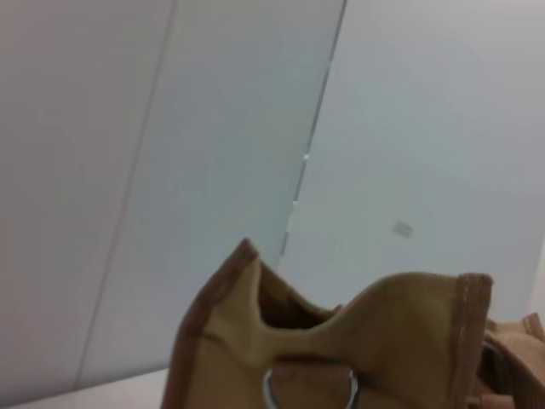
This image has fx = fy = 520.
- Point 52,206 is how far from the camera in inches? A rough figure will do.
= 20
- What's the range from the camera to point 538,60 in inches? A rough figure will do.
= 32
- I want to know how far point 207,115 is from the camera. Report lengths in inches. A rough figure will do.
= 27
- Camera-to-point 25,77 range in inches? A rough figure will do.
= 19
- Could you tell me how far apart point 207,115 and point 184,272 really are in inches? A rough figure will do.
= 9
- Give an estimate of the distance between point 538,60 and point 38,170. Report lengths in inches. A rough figure will do.
= 29
- If I drew a straight line from point 25,77 to point 52,206, how long would it be in inches? A rough figure will do.
= 5
